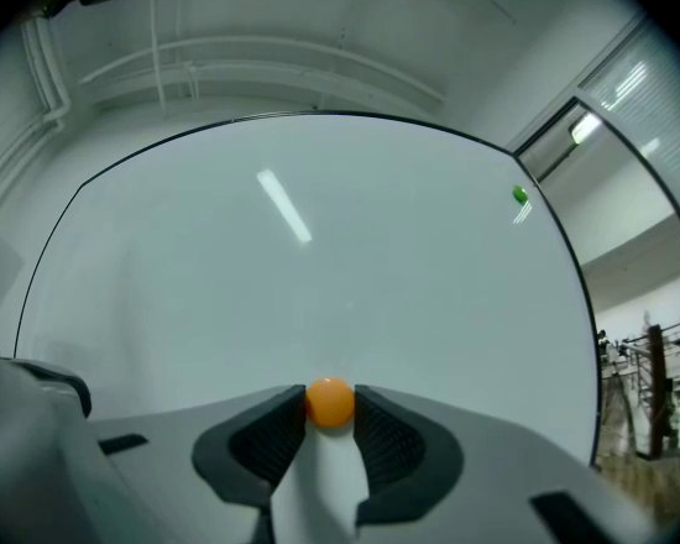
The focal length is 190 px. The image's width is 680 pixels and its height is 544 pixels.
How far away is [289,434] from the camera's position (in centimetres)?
7.5

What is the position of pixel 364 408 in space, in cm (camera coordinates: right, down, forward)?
(1.4, 7.4, 8.6)

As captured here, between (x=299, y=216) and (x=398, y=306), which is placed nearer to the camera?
(x=398, y=306)

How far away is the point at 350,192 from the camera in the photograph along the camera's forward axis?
188mm

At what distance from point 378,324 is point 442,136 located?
352 mm

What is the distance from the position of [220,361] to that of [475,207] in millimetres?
303

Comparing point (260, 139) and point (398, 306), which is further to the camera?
point (260, 139)

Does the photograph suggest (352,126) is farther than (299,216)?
Yes

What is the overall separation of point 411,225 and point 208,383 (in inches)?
8.57

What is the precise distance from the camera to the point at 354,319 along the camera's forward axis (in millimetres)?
131

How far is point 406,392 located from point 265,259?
0.15 meters

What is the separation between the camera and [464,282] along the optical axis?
0.15 metres

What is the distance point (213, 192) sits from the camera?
183 mm

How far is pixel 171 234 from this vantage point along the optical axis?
156 mm

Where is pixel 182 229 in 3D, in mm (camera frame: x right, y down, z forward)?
(-164, -49, 159)

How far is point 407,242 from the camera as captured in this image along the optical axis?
6.47 inches

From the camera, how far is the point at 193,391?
3.85 inches

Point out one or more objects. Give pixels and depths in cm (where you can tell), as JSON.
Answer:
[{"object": "small orange magnet", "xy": [330, 402], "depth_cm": 9.6}, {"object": "green magnet", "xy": [519, 195]}, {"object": "whiteboard", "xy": [304, 270], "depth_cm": 14.6}]
